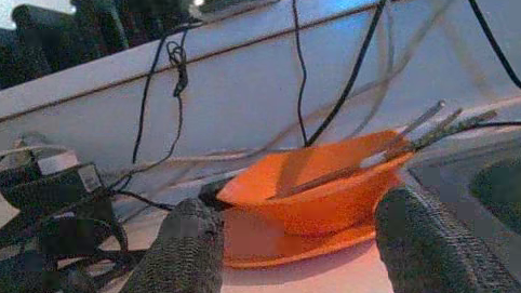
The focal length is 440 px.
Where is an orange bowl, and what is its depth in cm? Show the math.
Position in the image: (325, 209)
Opposite edges: (238, 206), (395, 173)
Size in pixels = √((395 − 238)² + (206 − 173)²) = 160 px
True size ≈ 13.3 cm
Depth = focal length × true size ÷ size in pixels = 440 × 13.3 ÷ 160 = 36.6 cm
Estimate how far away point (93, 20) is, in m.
0.627
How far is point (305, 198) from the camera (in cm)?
34.0
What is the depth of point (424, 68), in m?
0.550
